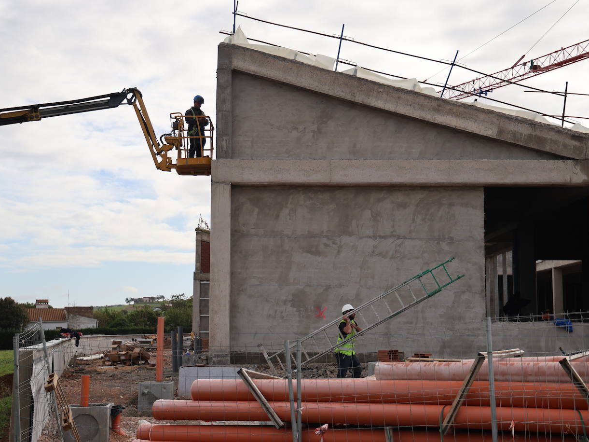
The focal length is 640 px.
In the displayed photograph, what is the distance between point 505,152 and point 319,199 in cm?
515

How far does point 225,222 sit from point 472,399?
33.6 feet

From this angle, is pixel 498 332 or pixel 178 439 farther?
pixel 498 332

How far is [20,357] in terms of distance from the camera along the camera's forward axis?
8.92m

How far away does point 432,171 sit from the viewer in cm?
1694

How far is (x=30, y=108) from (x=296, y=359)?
14088 millimetres

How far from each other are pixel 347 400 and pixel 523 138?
11585 millimetres

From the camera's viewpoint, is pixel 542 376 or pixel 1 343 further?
pixel 1 343

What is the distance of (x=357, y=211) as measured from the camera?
1714 centimetres

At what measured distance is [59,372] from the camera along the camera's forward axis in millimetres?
19288

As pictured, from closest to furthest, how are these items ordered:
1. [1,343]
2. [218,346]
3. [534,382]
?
[534,382], [218,346], [1,343]

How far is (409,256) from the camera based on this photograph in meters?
17.1

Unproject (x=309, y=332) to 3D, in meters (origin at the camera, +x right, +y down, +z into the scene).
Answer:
(0.39, 2.91, 16.72)

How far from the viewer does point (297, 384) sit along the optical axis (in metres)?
7.55

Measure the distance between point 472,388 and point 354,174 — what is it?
9966 mm

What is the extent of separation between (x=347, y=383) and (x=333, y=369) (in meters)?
8.33

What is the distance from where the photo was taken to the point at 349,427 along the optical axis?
25.7 feet

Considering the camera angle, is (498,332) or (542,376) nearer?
(542,376)

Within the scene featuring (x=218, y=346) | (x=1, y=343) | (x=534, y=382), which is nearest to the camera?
(x=534, y=382)

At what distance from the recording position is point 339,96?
1714 centimetres

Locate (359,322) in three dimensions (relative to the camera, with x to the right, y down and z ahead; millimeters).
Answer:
(1691, 2645, 16795)

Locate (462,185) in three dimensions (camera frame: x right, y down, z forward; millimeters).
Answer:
(4466, -957, 17098)

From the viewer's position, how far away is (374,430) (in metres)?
7.63
